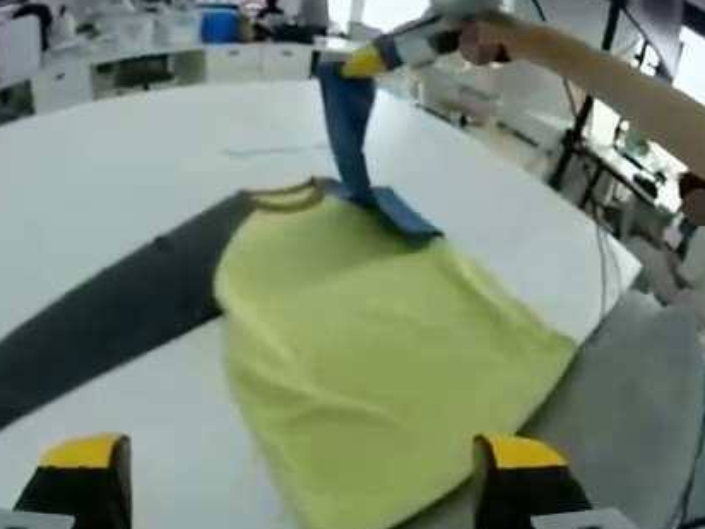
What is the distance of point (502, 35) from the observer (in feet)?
0.95

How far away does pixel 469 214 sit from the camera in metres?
0.60

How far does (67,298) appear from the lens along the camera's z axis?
0.943 ft

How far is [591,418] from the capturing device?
0.31 meters

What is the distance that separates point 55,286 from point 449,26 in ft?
1.59

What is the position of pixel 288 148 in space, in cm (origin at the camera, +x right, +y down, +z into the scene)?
(-11.8, -22.4, 66.2)

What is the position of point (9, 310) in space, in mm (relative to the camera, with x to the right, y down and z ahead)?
(-357, 44, 251)

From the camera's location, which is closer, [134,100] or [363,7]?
[134,100]

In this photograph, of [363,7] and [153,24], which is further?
[363,7]

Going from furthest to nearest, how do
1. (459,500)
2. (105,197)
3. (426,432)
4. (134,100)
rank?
(134,100) → (105,197) → (426,432) → (459,500)

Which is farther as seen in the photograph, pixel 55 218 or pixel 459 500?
pixel 55 218

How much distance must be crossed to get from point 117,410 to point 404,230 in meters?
0.41

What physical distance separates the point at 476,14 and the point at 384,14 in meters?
5.96

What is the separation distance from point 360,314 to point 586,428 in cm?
28.4

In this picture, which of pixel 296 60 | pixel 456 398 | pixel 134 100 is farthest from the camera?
pixel 296 60

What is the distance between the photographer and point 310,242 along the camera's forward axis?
43.7 cm

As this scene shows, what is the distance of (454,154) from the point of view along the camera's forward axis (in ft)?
2.73

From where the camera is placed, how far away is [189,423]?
0.771 feet

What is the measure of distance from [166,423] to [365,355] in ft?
0.60

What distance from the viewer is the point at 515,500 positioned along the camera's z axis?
2.80 inches

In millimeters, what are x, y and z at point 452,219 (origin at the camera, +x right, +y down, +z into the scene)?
(161, -72, 565)

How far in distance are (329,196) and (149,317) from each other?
0.32 metres

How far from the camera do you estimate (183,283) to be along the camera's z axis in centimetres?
34.4
